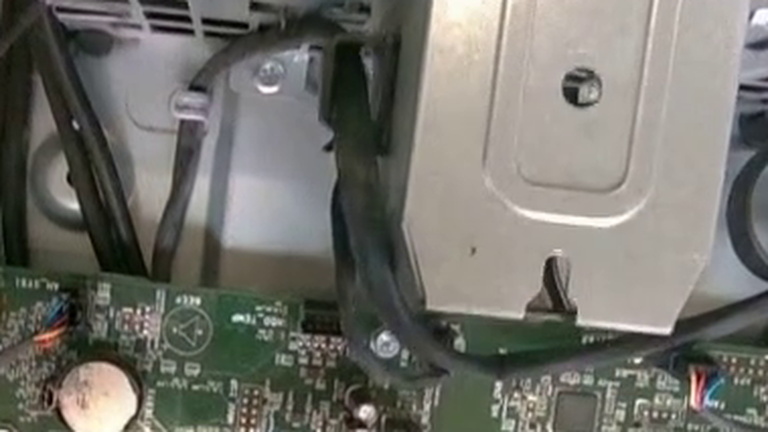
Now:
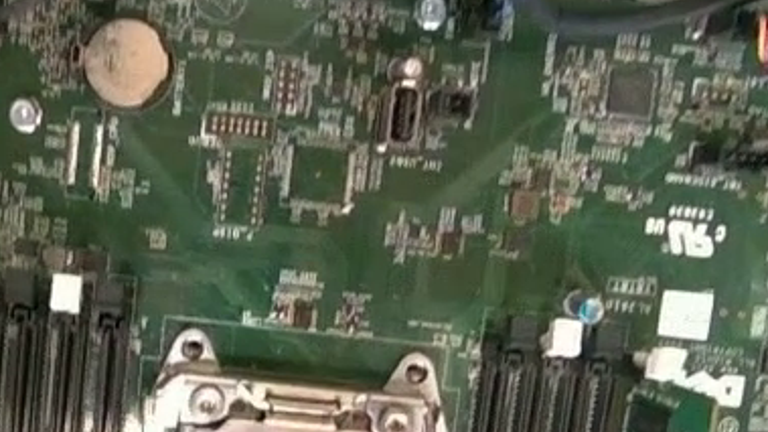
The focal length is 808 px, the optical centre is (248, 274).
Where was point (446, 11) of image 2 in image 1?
[400, 344]
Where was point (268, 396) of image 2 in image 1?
out of view
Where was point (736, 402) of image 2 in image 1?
out of view
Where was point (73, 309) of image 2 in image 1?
out of view
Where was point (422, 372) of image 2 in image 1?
out of view
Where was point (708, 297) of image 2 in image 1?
out of view
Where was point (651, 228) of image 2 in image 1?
out of view
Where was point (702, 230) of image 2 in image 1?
out of view
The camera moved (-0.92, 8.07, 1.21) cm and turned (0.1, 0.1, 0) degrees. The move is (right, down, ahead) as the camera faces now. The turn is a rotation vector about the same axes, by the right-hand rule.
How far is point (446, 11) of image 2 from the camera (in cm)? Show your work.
Same point in image 1: (400, 344)
Lens distortion: small
With the camera's turn undone = (400, 344) rotated by (-0.1, -0.1, 0) degrees = (399, 345)
Shift in y = 345 - 11 = 334 px
Pixels from centre = 345 - 274 = 71 px
Depth = (focal length · move down - pixels from centre · move ahead) / shift = (808 · 8.07 - 71 · 1.21) / 334 = (6520.56 - 85.91) / 334 = 6434.65 / 334 = 19.3 cm
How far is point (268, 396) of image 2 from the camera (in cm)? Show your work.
Same point in image 1: out of view, so can't triangulate
Depth ≈ 19.5 cm
